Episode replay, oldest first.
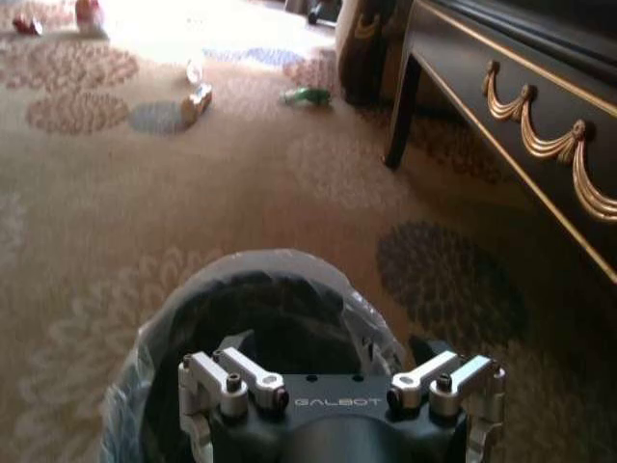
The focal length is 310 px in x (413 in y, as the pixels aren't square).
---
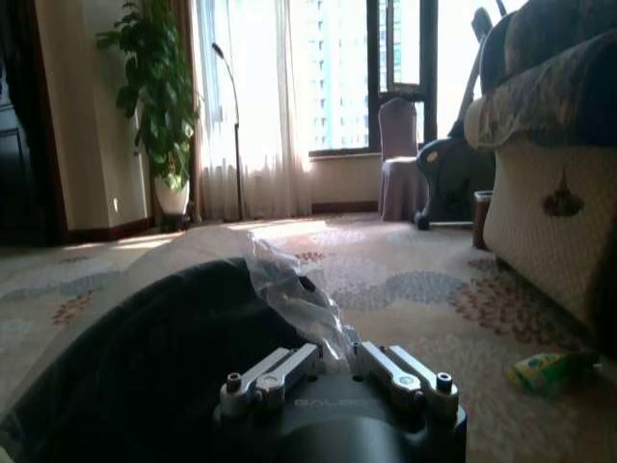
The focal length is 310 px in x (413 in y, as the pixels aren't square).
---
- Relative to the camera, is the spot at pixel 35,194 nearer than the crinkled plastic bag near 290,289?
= no
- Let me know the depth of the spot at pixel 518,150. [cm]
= 135.3
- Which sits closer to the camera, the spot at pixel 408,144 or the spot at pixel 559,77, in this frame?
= spot at pixel 559,77
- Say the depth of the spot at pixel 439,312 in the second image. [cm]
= 119.0
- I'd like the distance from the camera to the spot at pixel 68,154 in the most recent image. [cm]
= 283.1
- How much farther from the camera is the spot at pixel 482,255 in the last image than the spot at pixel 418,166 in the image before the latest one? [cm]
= 60.0
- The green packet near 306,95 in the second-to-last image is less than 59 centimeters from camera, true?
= no
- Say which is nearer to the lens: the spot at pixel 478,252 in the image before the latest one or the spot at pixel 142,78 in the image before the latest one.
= spot at pixel 478,252 in the image before the latest one
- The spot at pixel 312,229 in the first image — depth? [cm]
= 82.9
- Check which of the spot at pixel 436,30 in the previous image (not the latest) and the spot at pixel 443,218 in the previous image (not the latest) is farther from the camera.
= spot at pixel 443,218 in the previous image (not the latest)
